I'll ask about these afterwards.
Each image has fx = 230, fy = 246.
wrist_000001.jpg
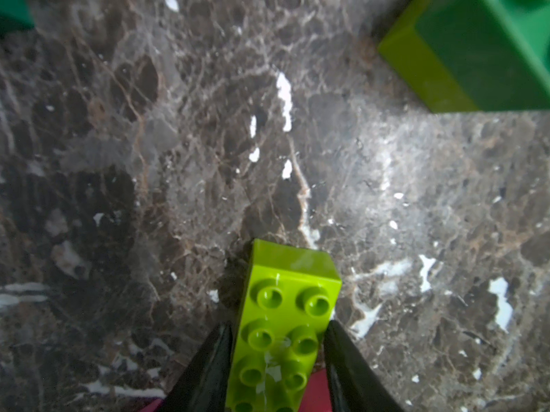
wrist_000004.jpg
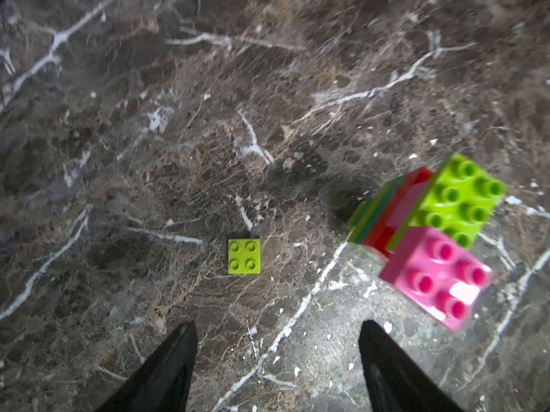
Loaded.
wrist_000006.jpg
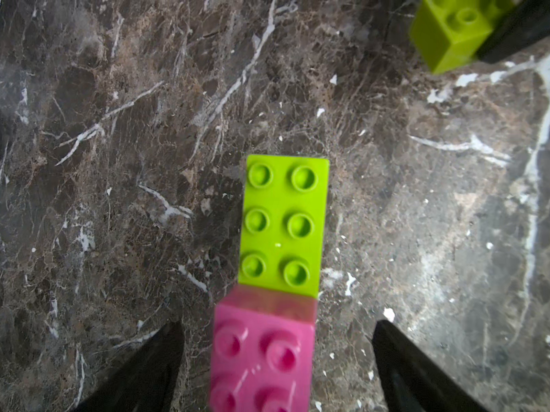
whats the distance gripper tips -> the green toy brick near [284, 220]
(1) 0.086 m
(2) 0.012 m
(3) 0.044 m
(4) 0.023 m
(3) 0.044 m
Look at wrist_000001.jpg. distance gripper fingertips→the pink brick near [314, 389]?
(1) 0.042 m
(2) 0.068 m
(1) 0.042 m
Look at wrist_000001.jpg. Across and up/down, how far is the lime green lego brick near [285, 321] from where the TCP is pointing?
right by 0.004 m, up by 0.014 m
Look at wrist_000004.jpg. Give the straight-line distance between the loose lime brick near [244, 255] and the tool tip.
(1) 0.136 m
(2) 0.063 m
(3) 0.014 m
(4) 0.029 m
(1) 0.136 m
